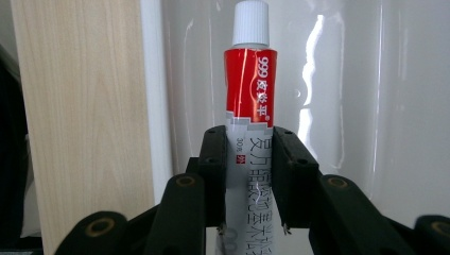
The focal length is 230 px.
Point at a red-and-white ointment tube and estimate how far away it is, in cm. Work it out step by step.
Position in the image: (245, 238)
Endpoints: (226, 127), (272, 127)
Size in the image = 272 − 226 = 46 px
Actual size ≈ 1.8 cm
Distance = focal length × actual size ÷ size in the image = 230 × 1.8 ÷ 46 = 9.0 cm
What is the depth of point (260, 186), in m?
0.093
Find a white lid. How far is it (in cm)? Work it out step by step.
Position in the image: (251, 35)
Endpoints: (234, 22), (268, 23)
Size in the image = √((268 − 234)² + (23 − 22)²) = 34 px
Actual size ≈ 1.3 cm
Distance = focal length × actual size ÷ size in the image = 230 × 1.3 ÷ 34 = 8.8 cm
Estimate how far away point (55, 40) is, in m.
0.201
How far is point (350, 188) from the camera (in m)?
0.067
